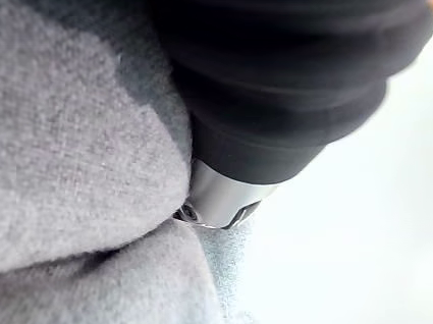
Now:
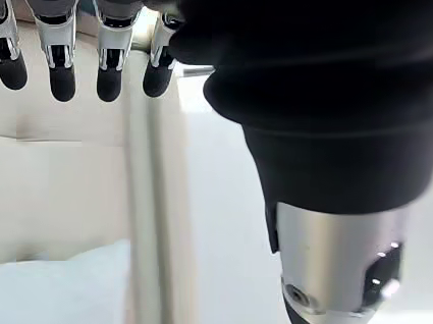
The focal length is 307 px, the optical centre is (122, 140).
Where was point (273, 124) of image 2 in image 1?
on the gripper
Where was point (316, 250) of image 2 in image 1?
moved
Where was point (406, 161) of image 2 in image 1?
on the gripper
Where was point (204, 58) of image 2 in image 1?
on the gripper
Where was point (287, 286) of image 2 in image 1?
on the gripper
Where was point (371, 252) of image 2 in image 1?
moved
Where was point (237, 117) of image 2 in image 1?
on the gripper
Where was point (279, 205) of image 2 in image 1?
on the gripper
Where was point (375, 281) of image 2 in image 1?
on the gripper
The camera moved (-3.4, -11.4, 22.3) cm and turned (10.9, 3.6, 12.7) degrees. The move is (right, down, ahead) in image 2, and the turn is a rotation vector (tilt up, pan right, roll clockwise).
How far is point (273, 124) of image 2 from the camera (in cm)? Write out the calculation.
Same point in image 1: it moves with the camera, so can't triangulate
Depth ≈ 6.0 cm
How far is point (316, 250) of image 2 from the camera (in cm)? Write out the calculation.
Same point in image 1: it moved, so can't triangulate
Depth ≈ 6.8 cm
